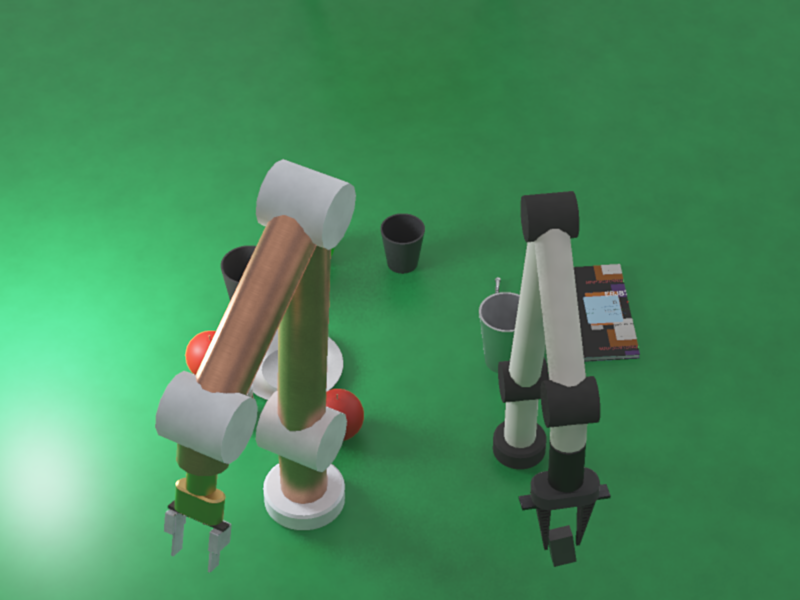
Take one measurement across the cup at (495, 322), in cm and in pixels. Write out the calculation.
Real size ≈ 12.3 cm
Endpoints: (489, 368), (500, 293)
Size in pixels = √((500 − 489)² + (368 − 293)²) = 76 px
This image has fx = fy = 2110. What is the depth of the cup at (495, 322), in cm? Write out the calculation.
Depth = focal length × real size / size in pixels = 2110 × 12.3 / 76 = 341.5 cm
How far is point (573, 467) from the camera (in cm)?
283.4
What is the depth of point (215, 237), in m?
3.628
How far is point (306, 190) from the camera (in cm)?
278.6
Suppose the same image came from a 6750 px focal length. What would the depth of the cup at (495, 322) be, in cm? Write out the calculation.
Depth = focal length × real size / size in pixels = 6750 × 12.3 / 76 = 1092.4 cm
